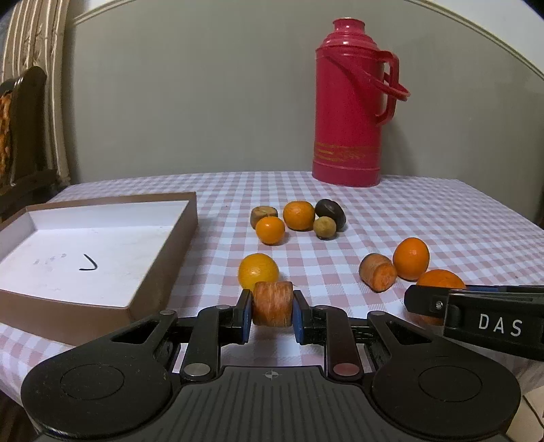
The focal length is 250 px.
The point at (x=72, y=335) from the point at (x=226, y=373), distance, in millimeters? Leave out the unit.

146

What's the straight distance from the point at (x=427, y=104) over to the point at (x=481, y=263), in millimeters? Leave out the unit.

514

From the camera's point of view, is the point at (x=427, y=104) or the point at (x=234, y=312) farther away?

point at (x=427, y=104)

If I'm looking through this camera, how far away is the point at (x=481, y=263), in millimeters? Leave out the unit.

226

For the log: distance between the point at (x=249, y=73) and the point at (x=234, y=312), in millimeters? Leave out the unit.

570

